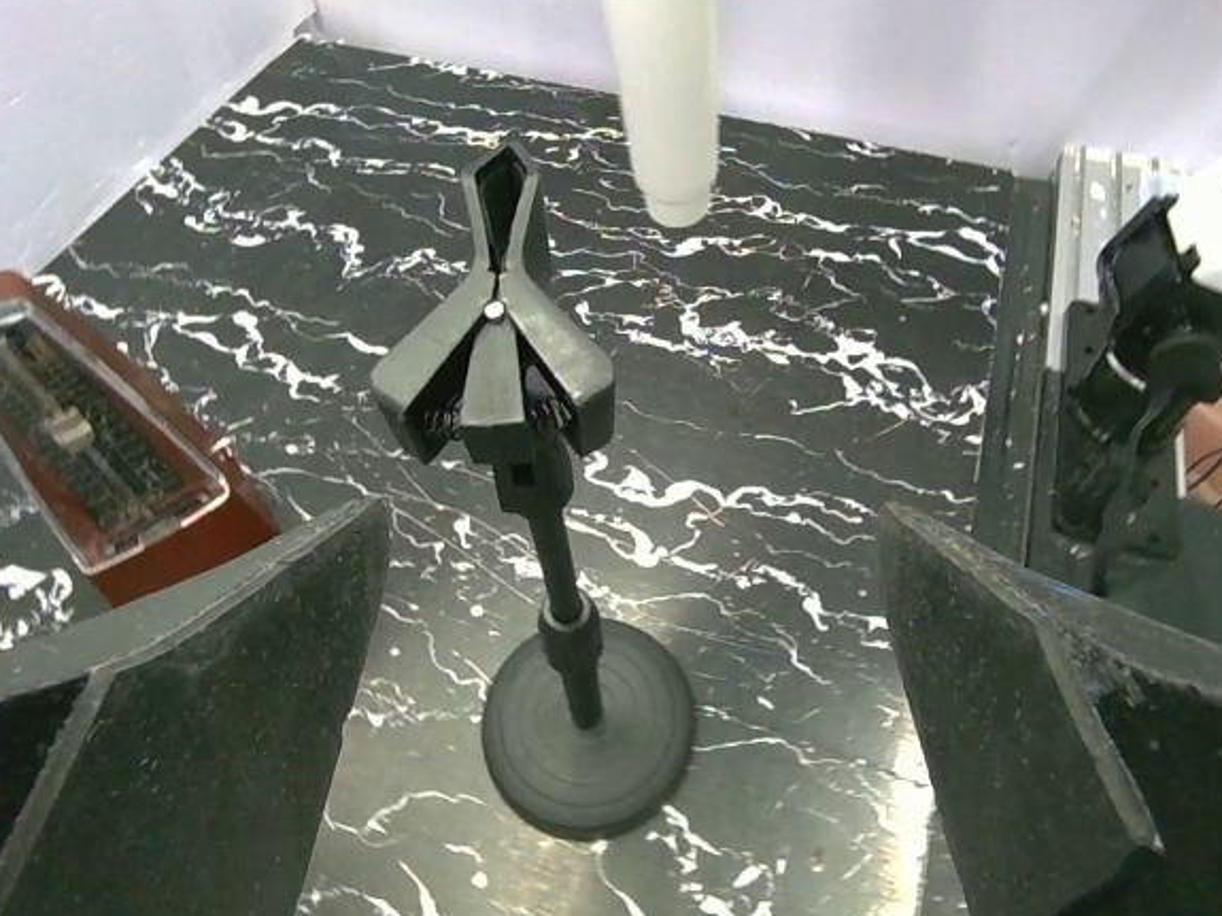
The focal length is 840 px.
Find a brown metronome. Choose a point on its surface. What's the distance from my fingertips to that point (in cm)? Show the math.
Where the fingertips would meet: at (630, 523), depth ≈ 14.9 cm
Brown metronome: at (149, 500), depth ≈ 42.2 cm
Ahead = object depth - fingertip depth = 42.2 - 14.9 = 27.3 cm
Right of the fingertips ≈ -24.9 cm
Down from the fingertips ≈ 2.2 cm
Distance = √(ahead² + right² + down²) = √(27.3² + (-24.9)² + 2.2²) = 37.0 cm
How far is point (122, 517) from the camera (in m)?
0.42
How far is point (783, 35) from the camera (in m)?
0.71
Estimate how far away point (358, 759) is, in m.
0.42
